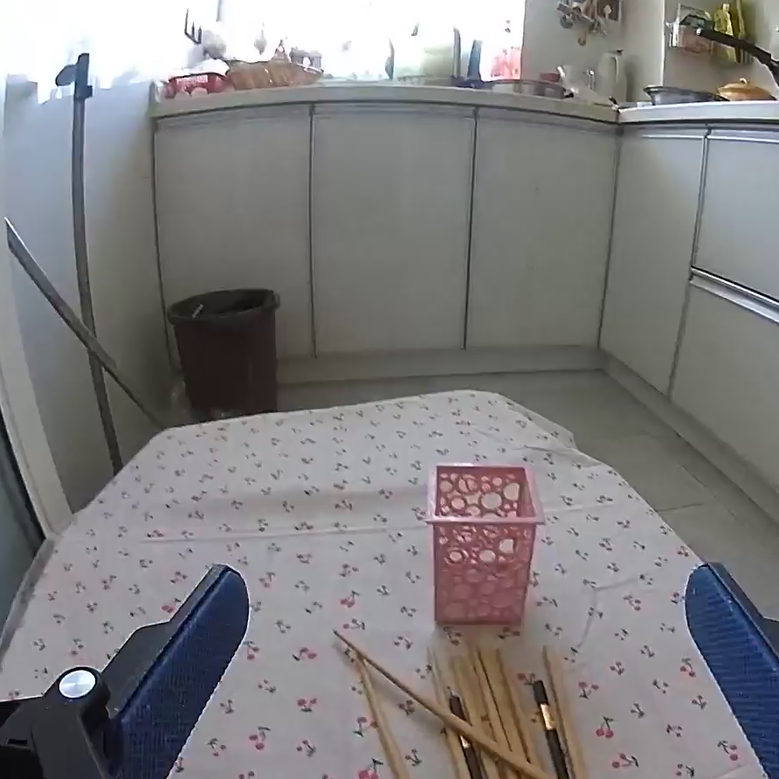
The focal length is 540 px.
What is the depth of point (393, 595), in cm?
42.0
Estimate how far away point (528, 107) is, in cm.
120.5
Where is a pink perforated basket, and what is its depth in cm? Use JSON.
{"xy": [472, 577], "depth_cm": 37.4}
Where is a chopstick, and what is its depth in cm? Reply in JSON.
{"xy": [468, 731], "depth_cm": 29.7}
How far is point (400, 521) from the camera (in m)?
0.508
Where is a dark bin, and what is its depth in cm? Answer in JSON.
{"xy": [225, 333], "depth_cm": 101.6}
